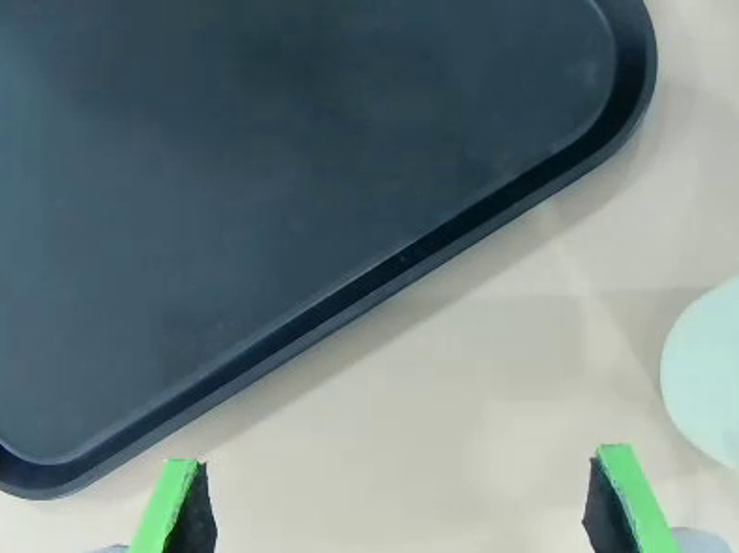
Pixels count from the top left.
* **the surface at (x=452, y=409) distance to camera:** 9.5 inches
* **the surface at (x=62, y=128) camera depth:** 11.0 inches
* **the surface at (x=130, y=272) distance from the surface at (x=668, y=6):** 9.8 inches
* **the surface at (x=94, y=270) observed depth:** 10.5 inches
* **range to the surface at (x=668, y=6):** 9.8 inches
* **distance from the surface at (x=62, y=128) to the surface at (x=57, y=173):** 0.8 inches
